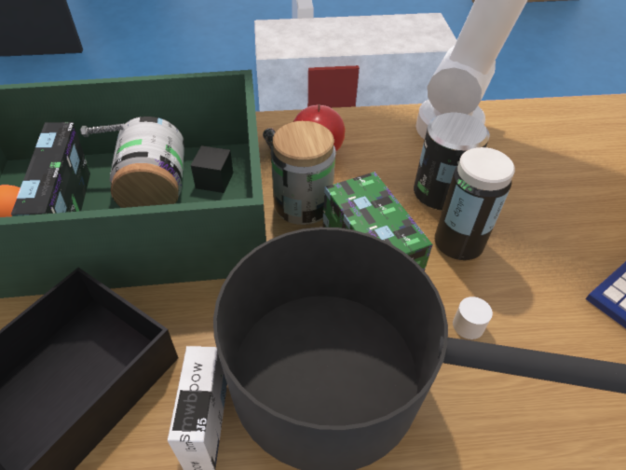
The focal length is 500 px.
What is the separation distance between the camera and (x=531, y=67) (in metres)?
2.493

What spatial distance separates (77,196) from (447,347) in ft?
1.642

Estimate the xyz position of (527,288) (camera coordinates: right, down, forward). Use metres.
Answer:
(0.251, 0.063, 0.597)

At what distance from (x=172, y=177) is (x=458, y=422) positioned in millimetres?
424

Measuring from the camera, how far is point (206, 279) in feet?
1.944

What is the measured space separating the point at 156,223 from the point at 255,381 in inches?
7.51

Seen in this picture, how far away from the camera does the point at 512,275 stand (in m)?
0.609

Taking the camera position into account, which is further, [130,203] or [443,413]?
[130,203]

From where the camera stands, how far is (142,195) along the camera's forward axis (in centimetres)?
62.1

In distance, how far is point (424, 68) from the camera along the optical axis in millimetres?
1934

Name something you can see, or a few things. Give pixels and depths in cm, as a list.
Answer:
- can (445, 154): 60.7 cm
- pot (361, 349): 53.5 cm
- jar (147, 163): 60.1 cm
- bin (53, 378): 50.5 cm

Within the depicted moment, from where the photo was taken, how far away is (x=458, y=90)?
0.697 metres

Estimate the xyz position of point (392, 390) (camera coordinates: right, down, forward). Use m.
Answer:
(0.079, 0.155, 0.506)

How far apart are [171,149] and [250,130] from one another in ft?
0.384

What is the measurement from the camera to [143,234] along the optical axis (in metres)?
0.522

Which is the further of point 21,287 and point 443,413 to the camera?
point 21,287

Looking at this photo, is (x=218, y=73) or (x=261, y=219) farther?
(x=218, y=73)

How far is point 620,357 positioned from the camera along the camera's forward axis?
54.1cm
